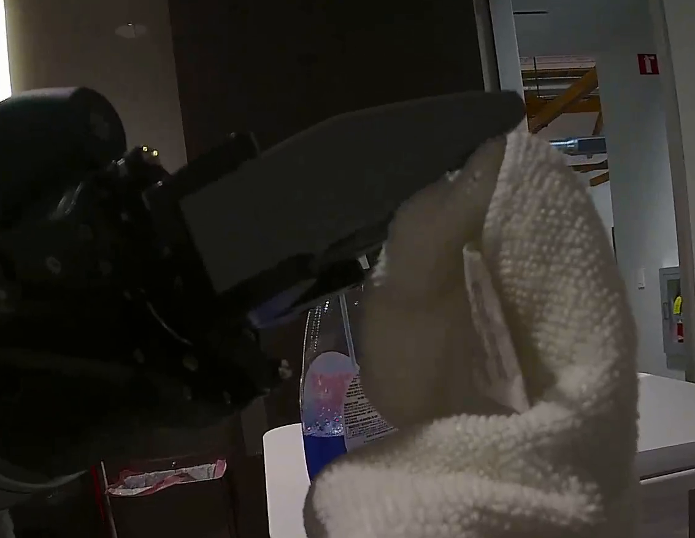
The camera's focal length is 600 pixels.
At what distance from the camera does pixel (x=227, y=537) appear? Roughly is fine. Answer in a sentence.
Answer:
It's roughly 1874 mm from the lens.
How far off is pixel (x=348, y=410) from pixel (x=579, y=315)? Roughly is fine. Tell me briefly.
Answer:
roughly 421 mm
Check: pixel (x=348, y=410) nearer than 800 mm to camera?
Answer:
Yes.
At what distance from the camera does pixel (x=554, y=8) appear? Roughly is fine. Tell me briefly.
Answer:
About 3424 mm from the camera.
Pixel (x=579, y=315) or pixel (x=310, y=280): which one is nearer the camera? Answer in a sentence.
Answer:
Pixel (x=579, y=315) is nearer the lens.
